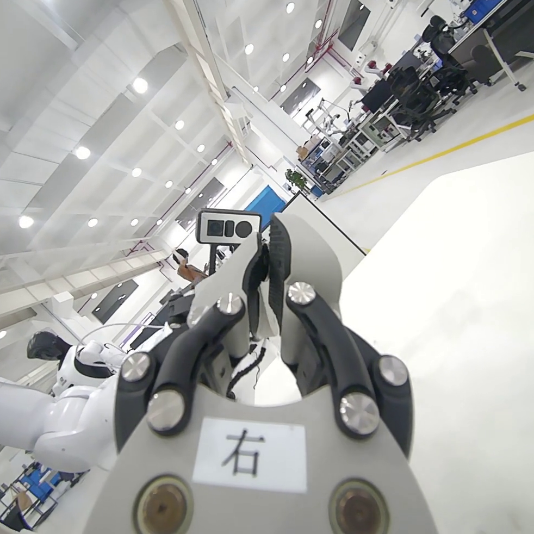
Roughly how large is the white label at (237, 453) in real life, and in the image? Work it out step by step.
Real span ≈ 2.1 cm
Endpoints: (197, 450), (305, 460)
Span in the image = √((305 − 197)² + (460 − 450)²) = 108 px
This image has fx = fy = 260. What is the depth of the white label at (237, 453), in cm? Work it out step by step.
Depth = focal length × real span / span in the image = 260 × 2.1 / 108 = 5.1 cm
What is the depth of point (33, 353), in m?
1.34
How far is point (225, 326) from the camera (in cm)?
7.9
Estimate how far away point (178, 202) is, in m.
6.03
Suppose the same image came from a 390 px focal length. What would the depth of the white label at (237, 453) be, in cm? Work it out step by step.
Depth = focal length × real span / span in the image = 390 × 2.1 / 108 = 7.6 cm
